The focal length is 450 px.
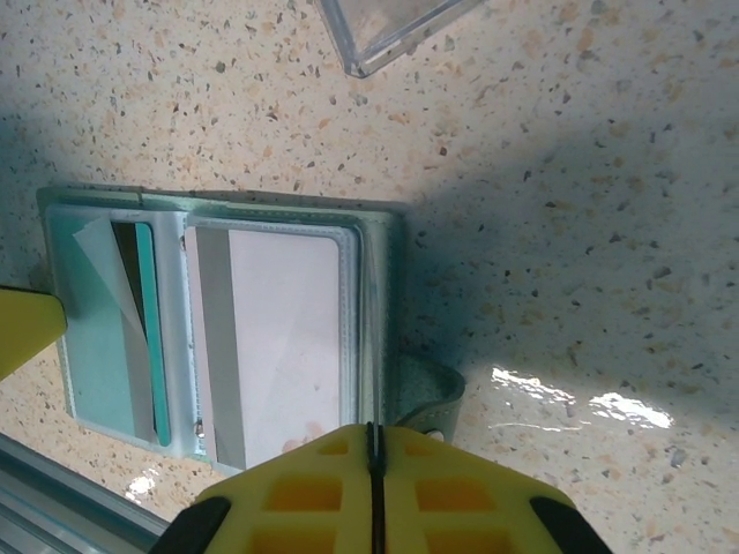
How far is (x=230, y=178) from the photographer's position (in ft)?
0.484

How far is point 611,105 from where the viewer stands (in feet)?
0.327

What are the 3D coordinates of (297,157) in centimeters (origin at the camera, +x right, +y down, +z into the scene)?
(-2.2, -3.7, 13.5)

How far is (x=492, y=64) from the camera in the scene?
0.354ft

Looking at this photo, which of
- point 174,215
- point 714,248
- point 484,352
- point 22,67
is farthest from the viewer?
point 22,67

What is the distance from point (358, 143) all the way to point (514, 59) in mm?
45

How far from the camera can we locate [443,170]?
11.8 cm

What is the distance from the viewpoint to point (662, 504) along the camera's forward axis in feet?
0.370

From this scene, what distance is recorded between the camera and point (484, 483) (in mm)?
67

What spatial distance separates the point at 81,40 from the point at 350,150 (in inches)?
4.59

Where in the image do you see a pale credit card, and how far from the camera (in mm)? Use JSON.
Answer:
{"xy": [285, 346], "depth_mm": 139}

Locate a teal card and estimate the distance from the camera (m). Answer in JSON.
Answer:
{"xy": [147, 322], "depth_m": 0.162}

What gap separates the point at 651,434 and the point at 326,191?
107mm

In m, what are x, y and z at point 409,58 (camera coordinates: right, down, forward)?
(0.010, -0.057, 0.116)

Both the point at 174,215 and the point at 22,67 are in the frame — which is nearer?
the point at 174,215

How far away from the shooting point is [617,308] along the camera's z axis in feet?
0.354

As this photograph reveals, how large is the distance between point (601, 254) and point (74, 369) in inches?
7.89

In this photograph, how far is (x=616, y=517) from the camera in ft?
0.388

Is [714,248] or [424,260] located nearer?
[714,248]
